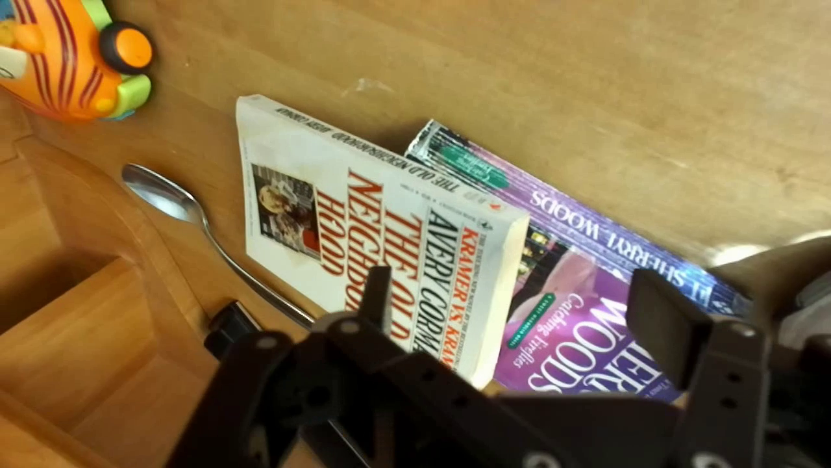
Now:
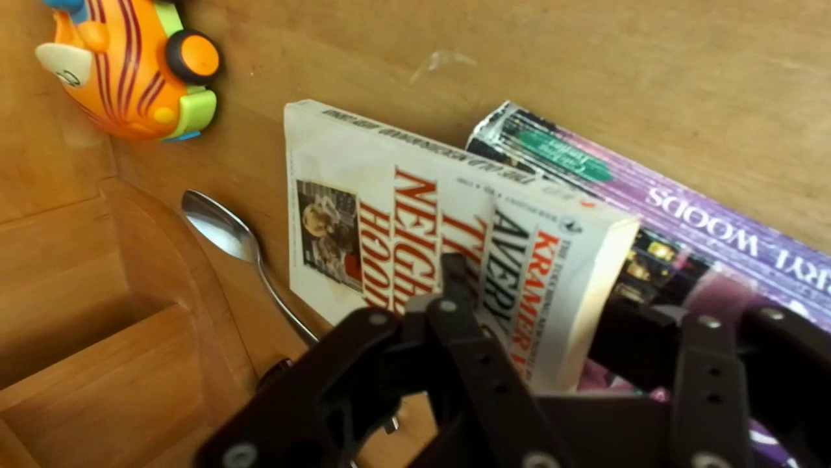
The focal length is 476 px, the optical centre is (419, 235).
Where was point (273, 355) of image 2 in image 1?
[223, 298]
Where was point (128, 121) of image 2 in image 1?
[69, 112]
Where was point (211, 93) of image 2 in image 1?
[145, 78]
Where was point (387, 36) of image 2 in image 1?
[319, 58]
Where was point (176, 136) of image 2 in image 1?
[113, 117]
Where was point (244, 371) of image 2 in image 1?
[194, 311]
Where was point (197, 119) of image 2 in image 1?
[134, 103]
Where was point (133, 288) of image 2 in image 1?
[66, 242]
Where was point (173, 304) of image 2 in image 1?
[116, 258]
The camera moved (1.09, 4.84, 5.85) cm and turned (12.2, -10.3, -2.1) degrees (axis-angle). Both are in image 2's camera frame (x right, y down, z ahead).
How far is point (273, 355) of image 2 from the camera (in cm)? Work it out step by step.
In image 1: (223, 298)
Lens distortion: small
Without the rotation = (223, 298) rotated by (-12.2, 10.3, 2.1) degrees = (306, 393)
Disparity in y = 393 - 355 = 38 px
Pixels from centre = 393 - 235 = 158 px
Depth = (focal length · move down - pixels from centre · move ahead) / disparity = (476 · 4.84 - 158 · 5.85) / 38 = (2303.84 - 924.3) / 38 = 1379.54 / 38 = 36.3 cm
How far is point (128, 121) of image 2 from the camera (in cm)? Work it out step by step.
In image 1: (69, 112)
Lens distortion: small
Without the rotation = (69, 112) rotated by (-12.2, 10.3, 2.1) degrees = (197, 214)
Disparity in y = 214 - 121 = 93 px
Pixels from centre = 214 - 235 = -21 px
Depth = (focal length · move down - pixels from centre · move ahead) / disparity = (476 · 4.84 - (-21) · 5.85) / 93 = (2303.84 - (-122.85)) / 93 = 2426.69 / 93 = 26.1 cm
